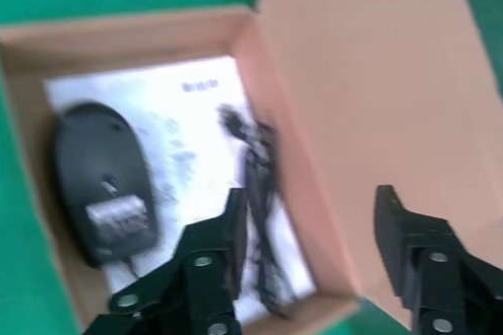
Jaw opening for the mouse?
5.4 centimeters
Could you tell me how long the mouse is in the real world?
10.5 centimeters
Range to the mouse?
27.5 centimeters
